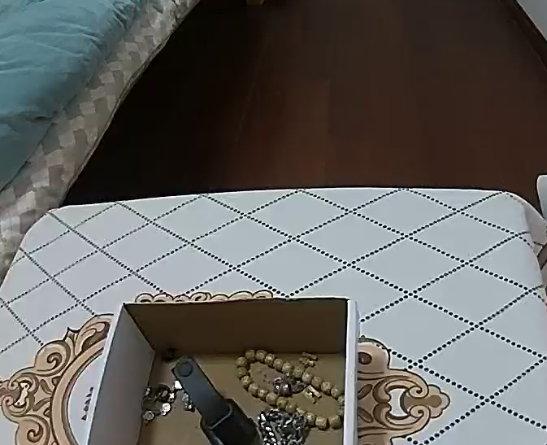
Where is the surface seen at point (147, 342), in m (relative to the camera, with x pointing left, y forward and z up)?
(0.105, 0.392, -0.091)

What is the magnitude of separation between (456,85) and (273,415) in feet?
4.34

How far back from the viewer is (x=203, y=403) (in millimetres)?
312

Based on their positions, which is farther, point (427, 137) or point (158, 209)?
point (427, 137)

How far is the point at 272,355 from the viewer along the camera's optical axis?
372 millimetres

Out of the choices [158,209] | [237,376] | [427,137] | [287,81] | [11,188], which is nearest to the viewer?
[237,376]

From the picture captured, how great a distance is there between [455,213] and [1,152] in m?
0.55

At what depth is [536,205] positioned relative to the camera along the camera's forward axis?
1.03m

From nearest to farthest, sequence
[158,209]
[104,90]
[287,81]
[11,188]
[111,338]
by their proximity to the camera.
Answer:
1. [111,338]
2. [158,209]
3. [11,188]
4. [104,90]
5. [287,81]

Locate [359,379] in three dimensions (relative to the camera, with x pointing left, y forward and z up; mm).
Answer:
(-62, 355, -116)

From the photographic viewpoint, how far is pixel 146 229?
1.681 feet

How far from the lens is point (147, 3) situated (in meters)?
1.02

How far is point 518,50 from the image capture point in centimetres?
156.0

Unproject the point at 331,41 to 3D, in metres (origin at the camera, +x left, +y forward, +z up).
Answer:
(-0.172, 1.709, 0.646)

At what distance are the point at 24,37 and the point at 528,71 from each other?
1.45m

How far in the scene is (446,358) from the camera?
35.3cm

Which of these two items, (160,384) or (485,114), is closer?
(160,384)

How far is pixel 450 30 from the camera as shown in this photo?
1.70m

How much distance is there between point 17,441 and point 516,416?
0.41 m

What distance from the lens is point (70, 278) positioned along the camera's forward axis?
0.49 meters

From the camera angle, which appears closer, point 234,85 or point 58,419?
point 58,419

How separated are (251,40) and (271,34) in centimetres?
7.9

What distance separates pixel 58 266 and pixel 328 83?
1.16 m
